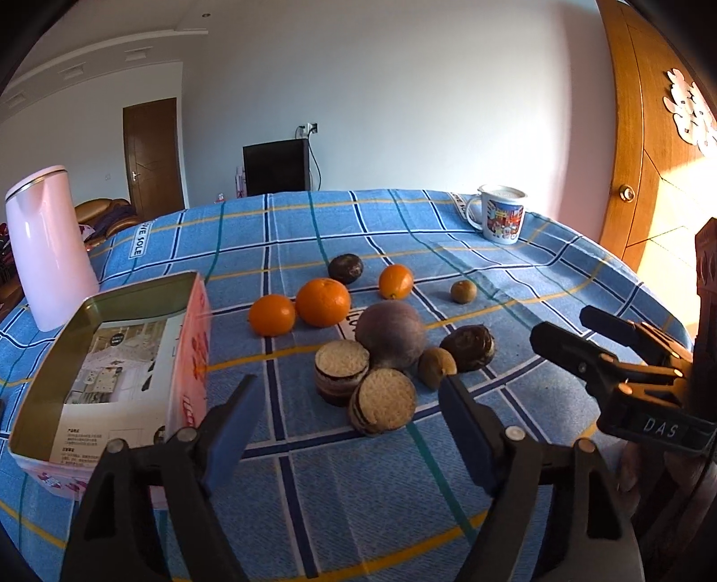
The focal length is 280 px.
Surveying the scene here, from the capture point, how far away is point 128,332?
21.0 cm

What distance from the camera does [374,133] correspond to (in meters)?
1.275

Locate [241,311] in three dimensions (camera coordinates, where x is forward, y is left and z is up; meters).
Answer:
(0.251, 0.106, -0.005)

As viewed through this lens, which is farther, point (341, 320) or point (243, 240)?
point (243, 240)

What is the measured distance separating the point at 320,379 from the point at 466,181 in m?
1.255

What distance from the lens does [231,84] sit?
1.829 metres

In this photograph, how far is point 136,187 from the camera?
2815 millimetres

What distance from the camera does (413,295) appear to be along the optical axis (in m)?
0.281

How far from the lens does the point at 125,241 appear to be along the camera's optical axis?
352 millimetres

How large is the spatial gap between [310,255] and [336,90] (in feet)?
5.030

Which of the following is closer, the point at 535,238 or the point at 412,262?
the point at 412,262

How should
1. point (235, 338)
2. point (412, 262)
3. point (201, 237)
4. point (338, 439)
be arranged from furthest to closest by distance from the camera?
point (201, 237), point (412, 262), point (235, 338), point (338, 439)

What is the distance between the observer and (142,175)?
2.811 metres

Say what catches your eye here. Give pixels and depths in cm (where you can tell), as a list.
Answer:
- pink kettle (47,242)
- wooden door (650,157)
- open pink tin box (112,358)
- large purple fruit (390,334): 16.7 cm
- printed mug (502,214): 41.0 cm

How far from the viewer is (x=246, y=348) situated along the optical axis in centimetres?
20.6

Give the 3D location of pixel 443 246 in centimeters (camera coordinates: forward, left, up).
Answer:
(39.9, -14.3, 9.3)

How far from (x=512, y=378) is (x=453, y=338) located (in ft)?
0.193

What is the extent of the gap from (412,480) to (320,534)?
5.6 cm
